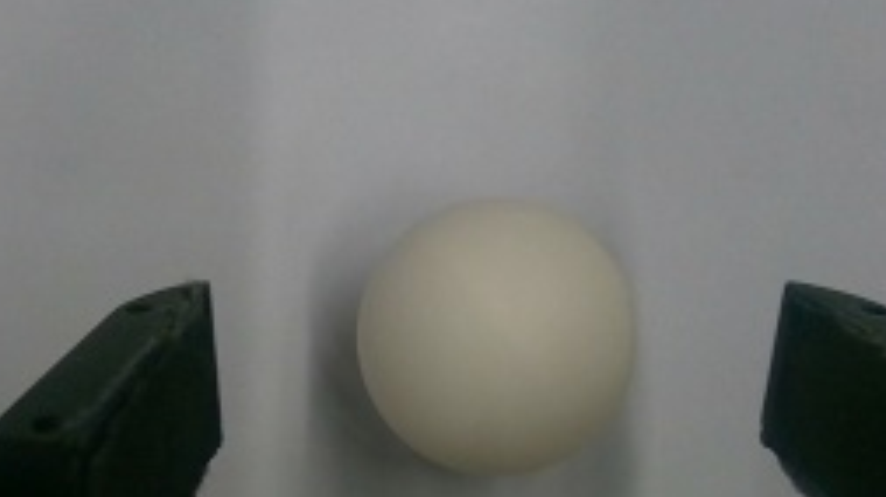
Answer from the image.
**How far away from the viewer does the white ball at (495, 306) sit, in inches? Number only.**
3.7

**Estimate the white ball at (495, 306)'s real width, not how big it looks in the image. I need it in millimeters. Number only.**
37

